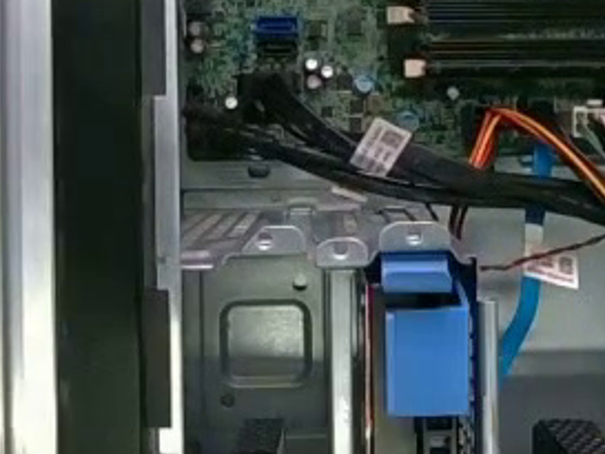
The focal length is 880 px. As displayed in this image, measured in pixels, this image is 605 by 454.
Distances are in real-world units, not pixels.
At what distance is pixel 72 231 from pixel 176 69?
4.3 centimetres

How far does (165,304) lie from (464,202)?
0.417ft

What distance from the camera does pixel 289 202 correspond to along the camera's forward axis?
35.5 cm

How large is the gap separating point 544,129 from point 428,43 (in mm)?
60

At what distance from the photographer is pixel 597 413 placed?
15.05 inches

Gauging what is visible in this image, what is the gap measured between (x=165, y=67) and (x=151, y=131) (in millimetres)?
15

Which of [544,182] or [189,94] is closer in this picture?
[544,182]

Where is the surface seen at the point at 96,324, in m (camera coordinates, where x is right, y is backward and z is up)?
(-0.046, -0.203, -0.021)

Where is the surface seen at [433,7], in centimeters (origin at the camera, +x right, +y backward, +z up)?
(5.2, -33.9, 8.7)

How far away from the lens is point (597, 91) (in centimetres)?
34.4

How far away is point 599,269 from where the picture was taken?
1.235ft

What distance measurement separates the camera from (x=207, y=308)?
0.376m

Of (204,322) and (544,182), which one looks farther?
(204,322)

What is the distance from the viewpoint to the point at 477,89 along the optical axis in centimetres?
34.8

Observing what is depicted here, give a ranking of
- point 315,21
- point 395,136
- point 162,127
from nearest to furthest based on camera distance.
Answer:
point 162,127, point 395,136, point 315,21

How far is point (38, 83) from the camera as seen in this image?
0.371 meters

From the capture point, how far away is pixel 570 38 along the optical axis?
339mm
